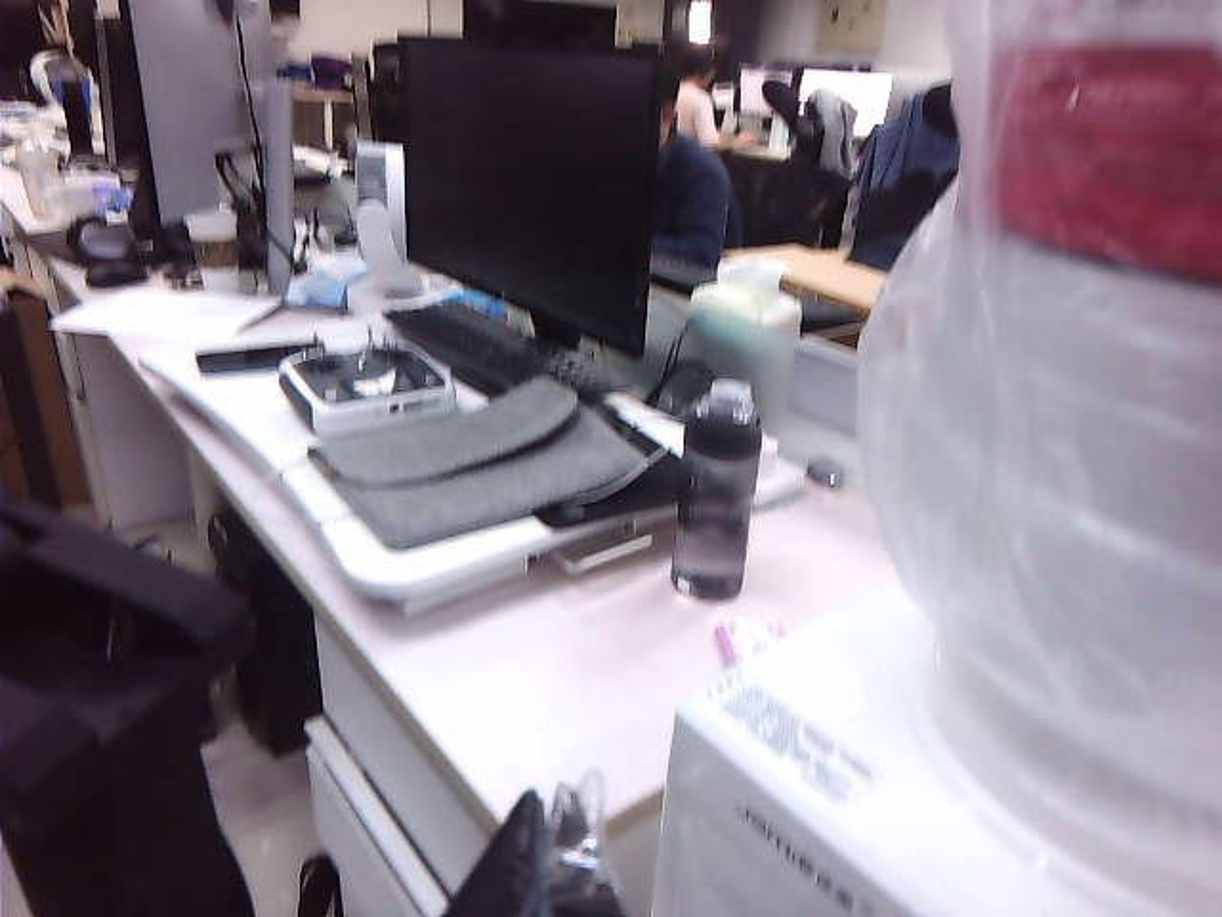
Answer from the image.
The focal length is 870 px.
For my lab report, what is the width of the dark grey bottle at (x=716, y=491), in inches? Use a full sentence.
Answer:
The true width of the dark grey bottle at (x=716, y=491) is 2.6 inches.
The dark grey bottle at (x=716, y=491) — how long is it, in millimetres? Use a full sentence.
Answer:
The object referred to as the dark grey bottle at (x=716, y=491) is roughly 207 millimetres long.
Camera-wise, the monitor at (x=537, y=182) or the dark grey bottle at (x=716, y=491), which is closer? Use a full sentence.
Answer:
Of the monitor at (x=537, y=182) and the dark grey bottle at (x=716, y=491), the camera is closer to the dark grey bottle.
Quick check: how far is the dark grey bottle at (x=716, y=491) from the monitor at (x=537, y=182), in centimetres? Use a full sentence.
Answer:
The direct distance between the dark grey bottle at (x=716, y=491) and the monitor at (x=537, y=182) works out to 50.3 centimetres.
